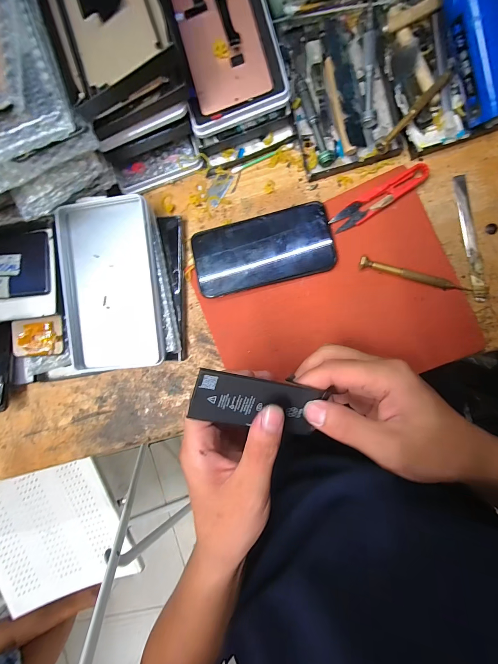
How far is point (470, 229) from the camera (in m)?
0.293
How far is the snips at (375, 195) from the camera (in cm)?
30.3
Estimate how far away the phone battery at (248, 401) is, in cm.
22.2
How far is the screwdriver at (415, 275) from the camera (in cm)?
29.7
